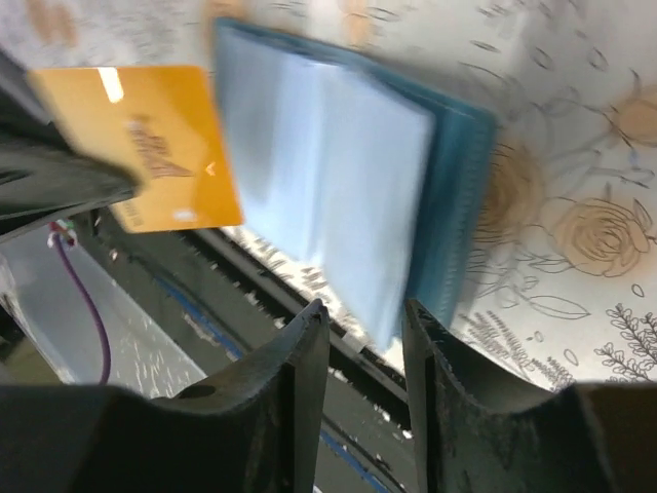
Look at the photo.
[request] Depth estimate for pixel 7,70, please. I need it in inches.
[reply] Maybe 16.4in.
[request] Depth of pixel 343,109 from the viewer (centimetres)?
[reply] That's 17.1cm.
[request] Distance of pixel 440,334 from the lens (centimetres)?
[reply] About 10.5cm.
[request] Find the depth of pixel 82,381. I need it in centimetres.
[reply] Roughly 70.0cm from the viewpoint.
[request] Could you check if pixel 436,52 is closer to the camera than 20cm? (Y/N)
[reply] Y.
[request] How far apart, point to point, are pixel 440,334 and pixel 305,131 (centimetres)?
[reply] About 11.5cm apart.
